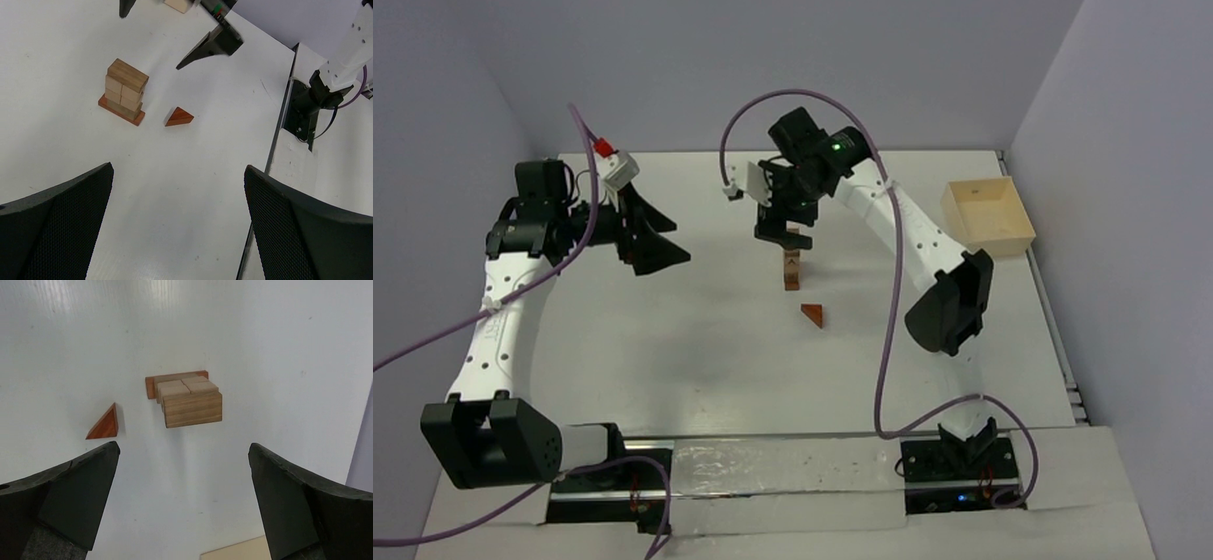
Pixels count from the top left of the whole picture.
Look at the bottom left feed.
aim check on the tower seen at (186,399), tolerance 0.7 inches nope
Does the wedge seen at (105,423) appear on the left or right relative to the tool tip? left
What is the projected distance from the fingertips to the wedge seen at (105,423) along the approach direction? 4.4 inches
